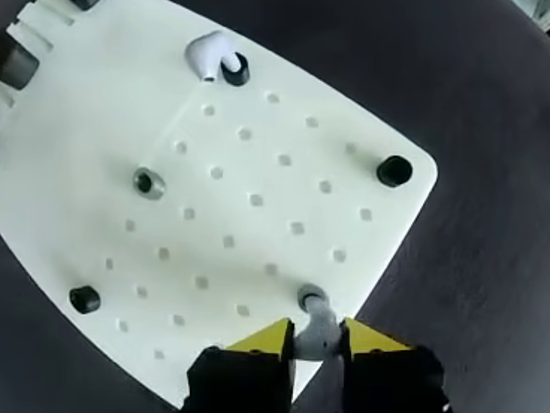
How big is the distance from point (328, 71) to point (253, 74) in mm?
36

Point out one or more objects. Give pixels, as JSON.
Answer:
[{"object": "earbud", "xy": [311, 332]}]

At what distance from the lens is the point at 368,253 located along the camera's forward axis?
5.01 inches

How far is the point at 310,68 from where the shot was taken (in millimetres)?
142

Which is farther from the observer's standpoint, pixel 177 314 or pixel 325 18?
pixel 325 18

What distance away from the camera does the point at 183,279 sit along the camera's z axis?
0.414ft

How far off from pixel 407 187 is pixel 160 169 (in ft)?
0.35

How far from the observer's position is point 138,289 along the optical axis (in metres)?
0.13

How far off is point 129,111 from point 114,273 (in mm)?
73

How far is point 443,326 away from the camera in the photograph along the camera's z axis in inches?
5.04

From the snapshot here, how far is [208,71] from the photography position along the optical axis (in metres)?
0.10

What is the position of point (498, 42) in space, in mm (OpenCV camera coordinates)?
(138, -108, 145)

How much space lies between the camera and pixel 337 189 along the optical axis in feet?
0.43

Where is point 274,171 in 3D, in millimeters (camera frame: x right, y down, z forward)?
(0, -14, 131)

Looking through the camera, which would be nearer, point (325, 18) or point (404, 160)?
point (404, 160)

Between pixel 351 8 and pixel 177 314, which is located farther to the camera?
pixel 351 8

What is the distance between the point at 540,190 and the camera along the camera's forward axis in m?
0.13

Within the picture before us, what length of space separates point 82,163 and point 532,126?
0.812ft
